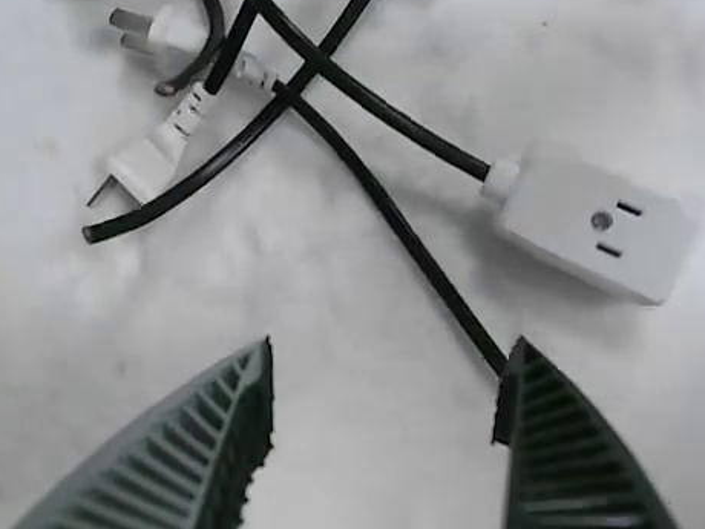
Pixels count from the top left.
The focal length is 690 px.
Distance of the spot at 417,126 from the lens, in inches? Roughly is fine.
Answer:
Approximately 8 in
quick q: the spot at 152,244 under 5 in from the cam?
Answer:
No
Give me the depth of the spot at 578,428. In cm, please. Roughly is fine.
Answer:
Approximately 10 cm
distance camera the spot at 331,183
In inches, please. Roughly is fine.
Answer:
Approximately 9 in
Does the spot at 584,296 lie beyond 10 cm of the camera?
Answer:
Yes
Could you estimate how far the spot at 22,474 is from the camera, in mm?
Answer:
Approximately 223 mm
